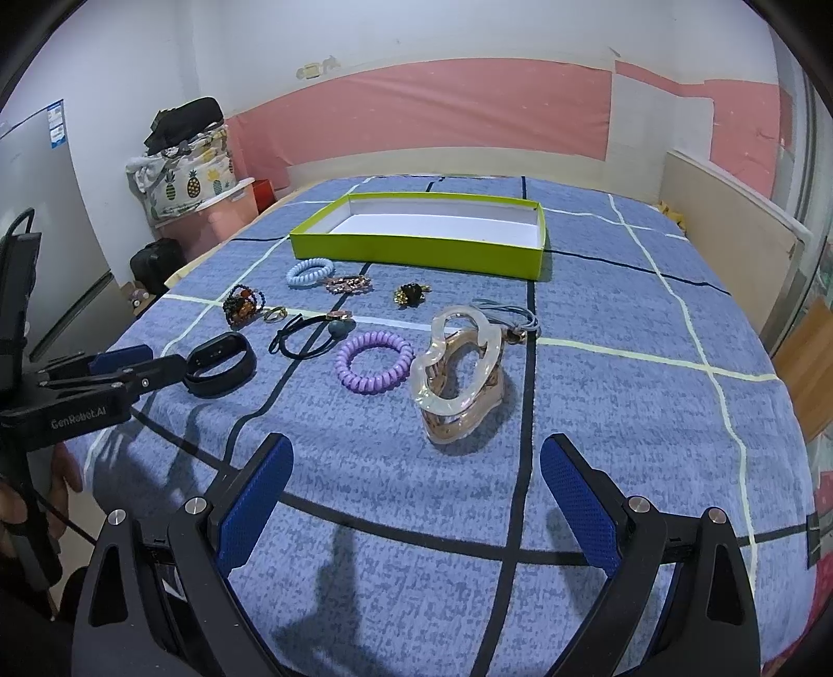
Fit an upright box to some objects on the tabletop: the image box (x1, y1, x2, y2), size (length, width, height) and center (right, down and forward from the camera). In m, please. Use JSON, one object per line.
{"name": "clear plastic hair claw", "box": [409, 305, 504, 444], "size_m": [0.093, 0.046, 0.034], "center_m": [0.029, 0.017, 0.184]}

